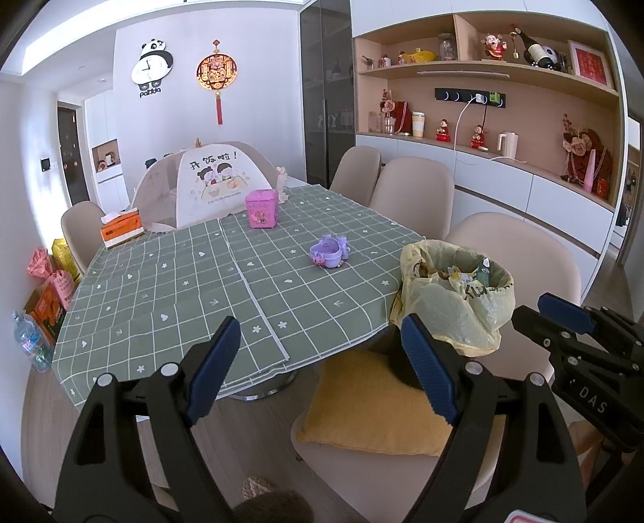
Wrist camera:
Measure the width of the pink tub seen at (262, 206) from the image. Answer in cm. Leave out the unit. 8.3
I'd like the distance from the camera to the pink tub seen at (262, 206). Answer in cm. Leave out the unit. 62.3
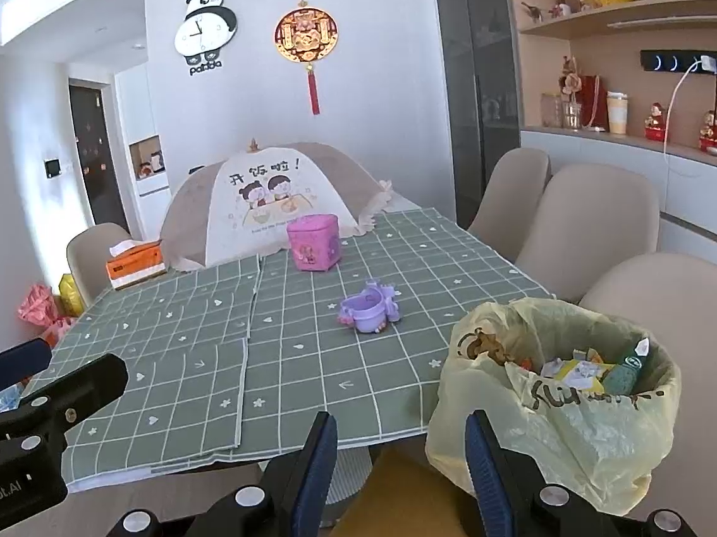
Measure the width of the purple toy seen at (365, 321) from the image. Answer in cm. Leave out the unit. 7.2
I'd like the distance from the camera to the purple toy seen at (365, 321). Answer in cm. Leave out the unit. 48.6
